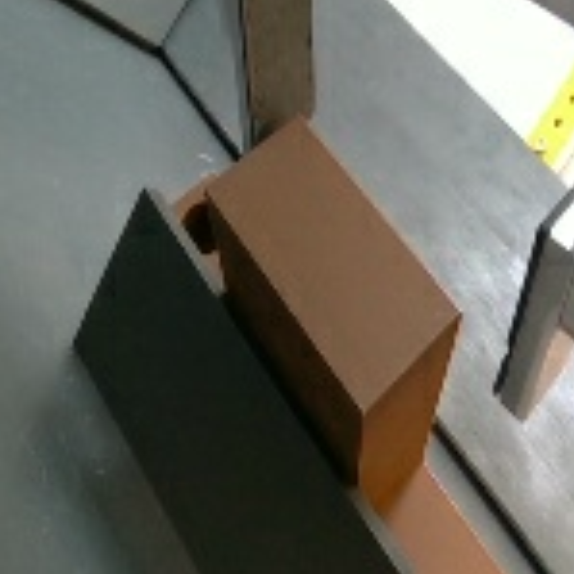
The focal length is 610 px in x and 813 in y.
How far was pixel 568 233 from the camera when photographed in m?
0.13

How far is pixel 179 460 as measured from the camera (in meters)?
0.18

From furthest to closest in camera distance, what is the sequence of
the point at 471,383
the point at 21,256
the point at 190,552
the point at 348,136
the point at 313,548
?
1. the point at 348,136
2. the point at 471,383
3. the point at 21,256
4. the point at 190,552
5. the point at 313,548

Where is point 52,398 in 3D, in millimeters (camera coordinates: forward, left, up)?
(184, 69, -25)

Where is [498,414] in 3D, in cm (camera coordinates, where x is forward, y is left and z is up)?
(37.3, -13.6, -6.1)

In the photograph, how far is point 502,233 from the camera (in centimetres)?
43.7

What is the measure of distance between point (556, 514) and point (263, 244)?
0.28 metres

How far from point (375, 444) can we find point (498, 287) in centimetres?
30.3

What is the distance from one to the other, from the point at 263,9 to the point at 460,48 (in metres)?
0.46

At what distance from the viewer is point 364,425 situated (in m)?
0.13

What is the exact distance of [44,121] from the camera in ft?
1.01

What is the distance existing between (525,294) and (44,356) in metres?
0.14

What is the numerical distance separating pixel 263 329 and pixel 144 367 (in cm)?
5.3

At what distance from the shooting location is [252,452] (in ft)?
0.54

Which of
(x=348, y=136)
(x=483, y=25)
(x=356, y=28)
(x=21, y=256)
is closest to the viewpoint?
(x=21, y=256)

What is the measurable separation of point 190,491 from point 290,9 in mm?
117

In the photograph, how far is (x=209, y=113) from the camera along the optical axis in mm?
497

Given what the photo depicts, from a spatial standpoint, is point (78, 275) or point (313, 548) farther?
point (78, 275)

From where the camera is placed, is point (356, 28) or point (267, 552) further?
point (356, 28)

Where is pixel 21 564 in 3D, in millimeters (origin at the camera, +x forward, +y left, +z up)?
(141, 61, -48)

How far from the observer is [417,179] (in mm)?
462

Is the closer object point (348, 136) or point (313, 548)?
point (313, 548)

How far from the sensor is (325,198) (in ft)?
0.49
